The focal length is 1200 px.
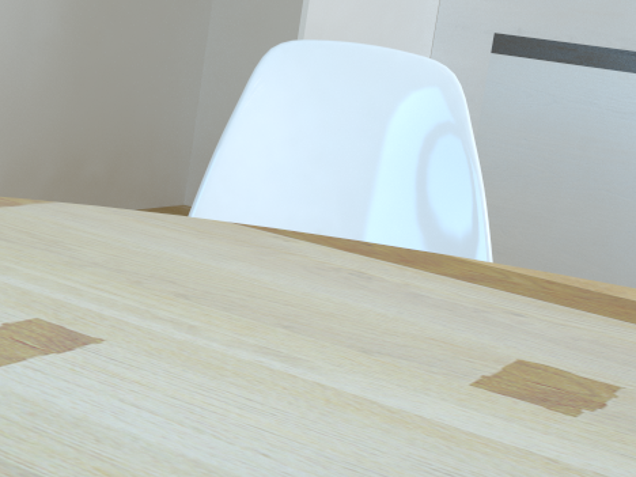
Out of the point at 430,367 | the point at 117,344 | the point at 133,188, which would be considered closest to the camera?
the point at 117,344

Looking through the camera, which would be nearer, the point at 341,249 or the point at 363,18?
the point at 341,249

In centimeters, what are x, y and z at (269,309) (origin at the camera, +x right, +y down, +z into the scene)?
(-3, 5, 80)

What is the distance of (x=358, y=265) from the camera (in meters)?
1.00

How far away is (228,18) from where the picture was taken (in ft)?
17.9

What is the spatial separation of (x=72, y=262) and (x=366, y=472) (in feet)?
1.21

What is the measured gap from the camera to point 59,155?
4.76 metres

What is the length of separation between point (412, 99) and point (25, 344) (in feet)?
3.30

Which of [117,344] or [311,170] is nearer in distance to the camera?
[117,344]

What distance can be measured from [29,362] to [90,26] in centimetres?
431

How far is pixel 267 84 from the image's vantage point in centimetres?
155

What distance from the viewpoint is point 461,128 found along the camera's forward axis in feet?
5.12

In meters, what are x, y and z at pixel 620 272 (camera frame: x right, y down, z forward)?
(0.56, 0.06, 2.31)

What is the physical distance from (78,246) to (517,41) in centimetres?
162

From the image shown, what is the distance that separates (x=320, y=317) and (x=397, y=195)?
776 mm

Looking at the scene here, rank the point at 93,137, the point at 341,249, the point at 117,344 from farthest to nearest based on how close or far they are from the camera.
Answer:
the point at 93,137 → the point at 341,249 → the point at 117,344

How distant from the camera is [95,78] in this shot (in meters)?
4.85

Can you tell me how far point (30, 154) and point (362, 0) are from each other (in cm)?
155

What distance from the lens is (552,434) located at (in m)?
0.64

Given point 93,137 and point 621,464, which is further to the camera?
point 93,137

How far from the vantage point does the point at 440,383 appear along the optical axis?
0.69m

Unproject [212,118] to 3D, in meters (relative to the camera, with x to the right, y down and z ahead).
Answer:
(-0.49, -0.55, 5.54)

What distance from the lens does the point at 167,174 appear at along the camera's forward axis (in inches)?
215
